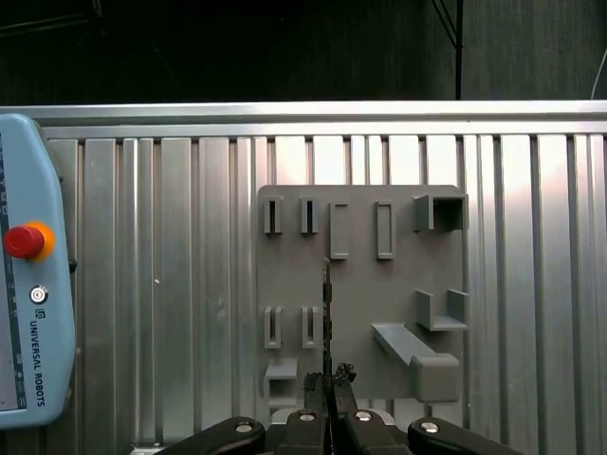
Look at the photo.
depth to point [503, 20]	1225 mm
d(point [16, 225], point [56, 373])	141 mm
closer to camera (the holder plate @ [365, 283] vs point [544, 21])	The holder plate @ [365, 283]
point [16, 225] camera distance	339 mm
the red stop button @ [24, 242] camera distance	323 mm
